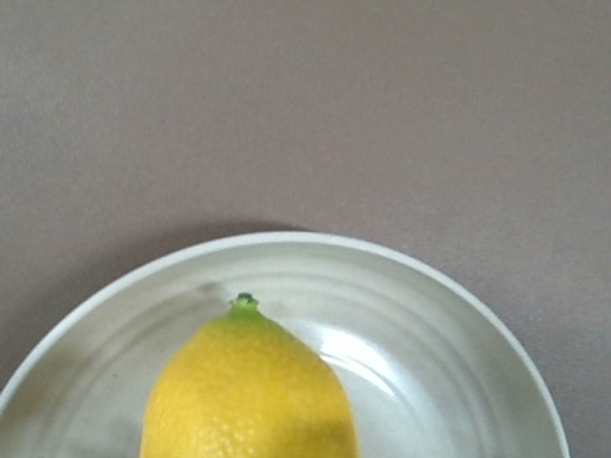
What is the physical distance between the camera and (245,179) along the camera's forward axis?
20.7 centimetres

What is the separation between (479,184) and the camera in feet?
0.737

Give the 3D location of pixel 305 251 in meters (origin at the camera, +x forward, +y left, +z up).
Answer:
(0.191, 0.000, -0.007)

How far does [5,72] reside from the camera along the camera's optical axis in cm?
19.1

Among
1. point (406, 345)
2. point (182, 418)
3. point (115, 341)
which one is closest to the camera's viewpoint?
point (182, 418)

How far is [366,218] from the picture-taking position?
0.711ft

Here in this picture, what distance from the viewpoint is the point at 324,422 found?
15.6 centimetres

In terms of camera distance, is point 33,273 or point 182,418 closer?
point 182,418

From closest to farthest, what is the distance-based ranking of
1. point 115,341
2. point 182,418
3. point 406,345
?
point 182,418
point 115,341
point 406,345

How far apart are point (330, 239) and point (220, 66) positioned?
7.0cm

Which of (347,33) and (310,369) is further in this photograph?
(347,33)

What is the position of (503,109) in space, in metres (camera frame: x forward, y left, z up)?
(0.226, -0.071, 0.043)

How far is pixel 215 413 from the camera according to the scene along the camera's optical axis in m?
0.149

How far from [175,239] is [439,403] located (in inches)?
4.21

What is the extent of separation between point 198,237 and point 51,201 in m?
0.049

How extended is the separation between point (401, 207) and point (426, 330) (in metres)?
0.044

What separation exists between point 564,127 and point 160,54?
147 millimetres

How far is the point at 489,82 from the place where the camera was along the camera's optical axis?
0.225m

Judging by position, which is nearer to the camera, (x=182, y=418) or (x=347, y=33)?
(x=182, y=418)

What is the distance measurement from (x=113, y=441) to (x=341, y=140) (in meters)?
0.127

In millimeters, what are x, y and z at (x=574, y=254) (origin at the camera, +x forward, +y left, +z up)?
(233, -100, -10)

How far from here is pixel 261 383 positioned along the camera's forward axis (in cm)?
15.5

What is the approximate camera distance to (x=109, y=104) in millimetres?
198
